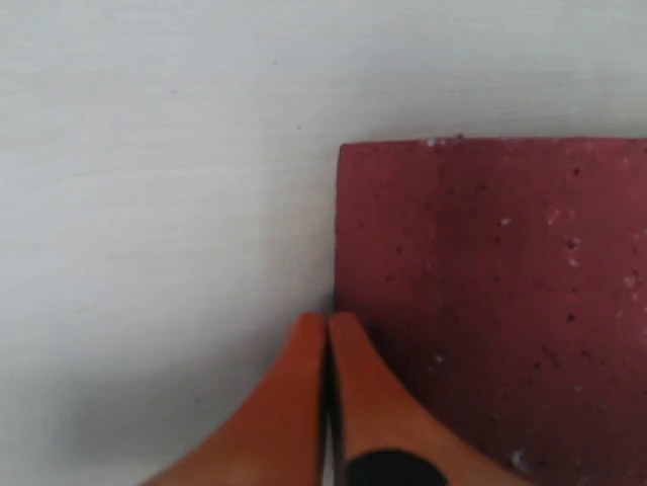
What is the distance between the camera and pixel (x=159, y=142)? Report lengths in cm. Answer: 12.0 cm
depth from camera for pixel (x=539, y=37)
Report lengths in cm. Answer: 15.7 cm
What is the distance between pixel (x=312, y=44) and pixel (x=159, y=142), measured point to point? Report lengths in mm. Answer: 47 mm
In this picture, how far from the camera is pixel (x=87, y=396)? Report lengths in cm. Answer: 12.0 cm
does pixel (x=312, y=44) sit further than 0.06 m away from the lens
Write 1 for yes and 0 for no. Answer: 1
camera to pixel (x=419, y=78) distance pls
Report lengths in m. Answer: 0.143 m
